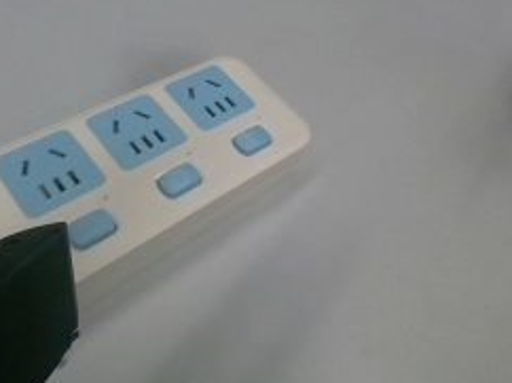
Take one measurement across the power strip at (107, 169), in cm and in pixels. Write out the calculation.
Physical size ≈ 7.4 cm
Edge pixels: (83, 112), (147, 262)
Size in pixels = √((147 − 83)² + (262 − 112)²) = 163 px
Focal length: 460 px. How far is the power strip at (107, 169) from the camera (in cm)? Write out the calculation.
Depth = focal length × physical size ÷ size in pixels = 460 × 7.4 ÷ 163 = 20.9 cm
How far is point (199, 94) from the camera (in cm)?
22.7
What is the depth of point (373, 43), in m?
0.327
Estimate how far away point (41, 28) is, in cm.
26.9
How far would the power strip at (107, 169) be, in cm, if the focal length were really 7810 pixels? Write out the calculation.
Depth = focal length × physical size ÷ size in pixels = 7810 × 7.4 ÷ 163 = 354.6 cm
